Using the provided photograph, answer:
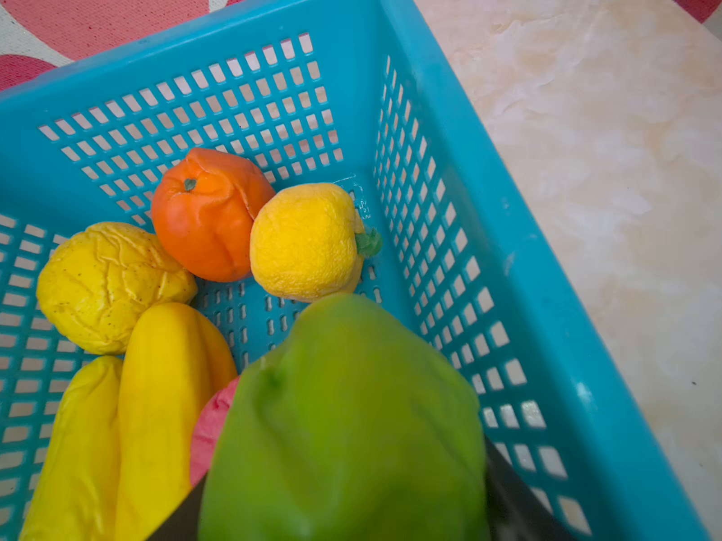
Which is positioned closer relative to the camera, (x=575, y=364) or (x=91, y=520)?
(x=575, y=364)

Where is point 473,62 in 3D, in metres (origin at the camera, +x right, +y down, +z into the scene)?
(0.097, -0.169, 0.256)

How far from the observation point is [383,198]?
0.639 feet

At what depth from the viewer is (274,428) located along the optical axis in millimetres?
62

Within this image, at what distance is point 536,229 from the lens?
8.5cm

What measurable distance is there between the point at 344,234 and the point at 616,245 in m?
0.17

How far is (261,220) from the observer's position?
0.504 feet

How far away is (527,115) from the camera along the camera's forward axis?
228mm

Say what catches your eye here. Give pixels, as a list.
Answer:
- green fruit [341,412]

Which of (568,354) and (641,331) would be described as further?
(641,331)

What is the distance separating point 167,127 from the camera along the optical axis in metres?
0.18

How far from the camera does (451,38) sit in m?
0.27

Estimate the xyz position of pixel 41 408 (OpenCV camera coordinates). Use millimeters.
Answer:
(-172, 70, 165)

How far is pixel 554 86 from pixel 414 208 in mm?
186

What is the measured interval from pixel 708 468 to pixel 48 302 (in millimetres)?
328

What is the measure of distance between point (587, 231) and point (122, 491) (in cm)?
27.4

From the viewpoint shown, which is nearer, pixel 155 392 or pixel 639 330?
pixel 155 392

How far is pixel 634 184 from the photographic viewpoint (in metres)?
0.20
